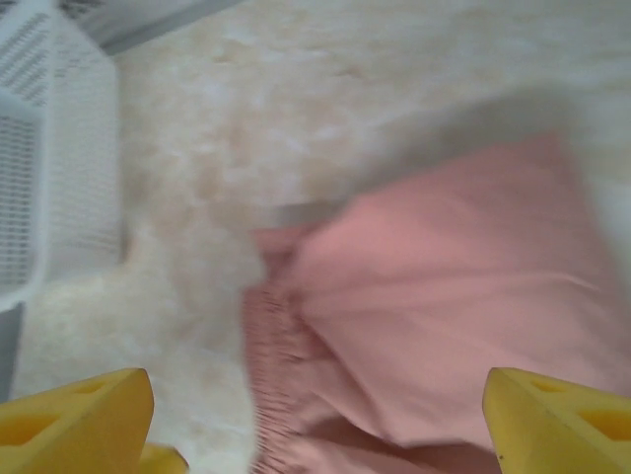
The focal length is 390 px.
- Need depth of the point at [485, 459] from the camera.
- 20.9cm.
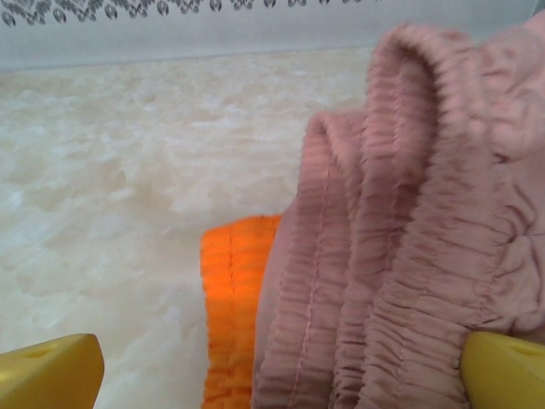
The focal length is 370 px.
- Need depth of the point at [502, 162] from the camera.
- 8.7cm.
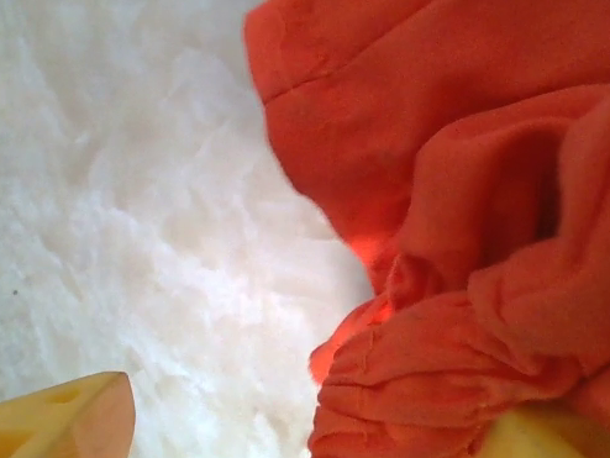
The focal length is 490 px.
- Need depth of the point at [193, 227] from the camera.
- 17.4cm.
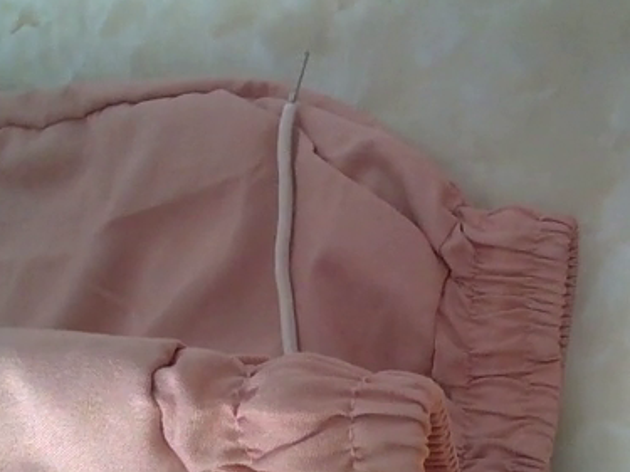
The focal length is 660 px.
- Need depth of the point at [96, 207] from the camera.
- 32.3cm.
